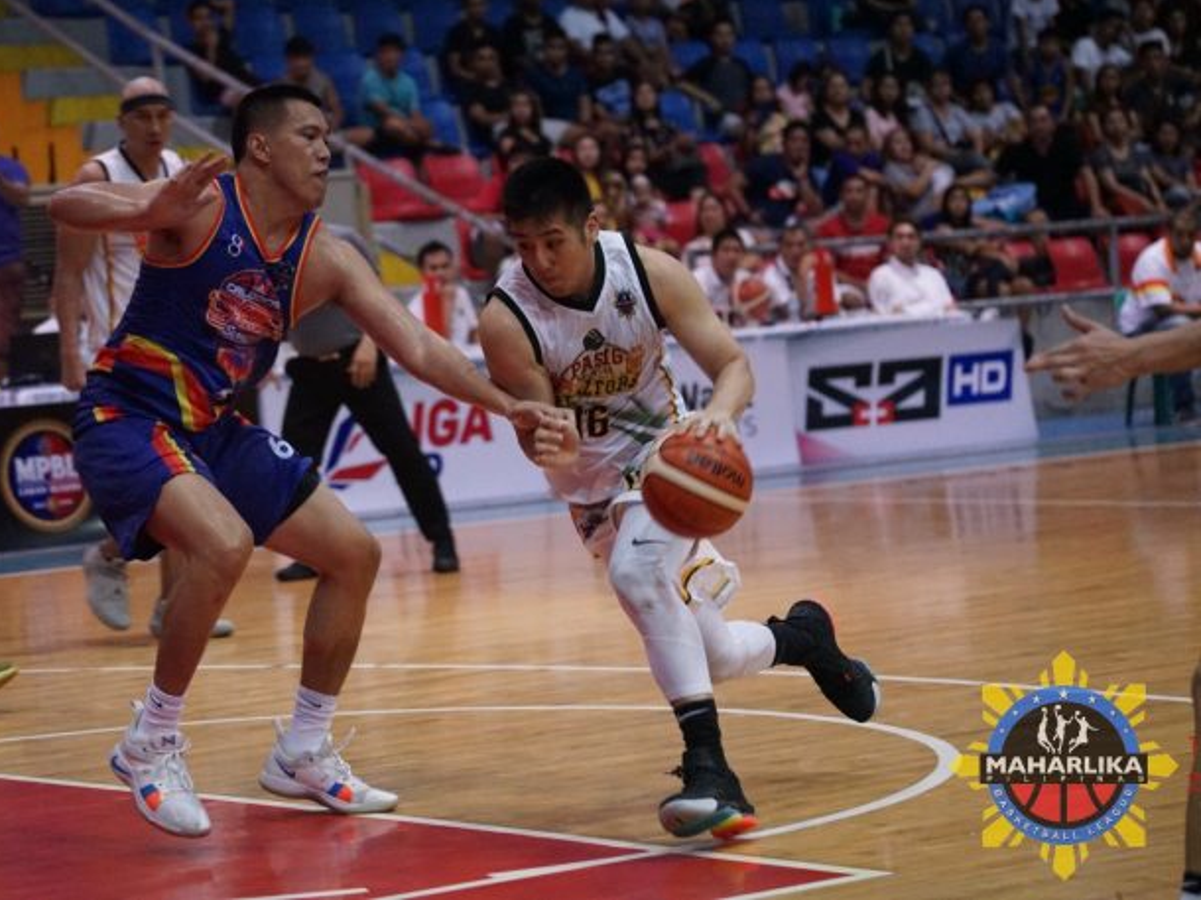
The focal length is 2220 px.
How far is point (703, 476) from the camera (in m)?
5.059
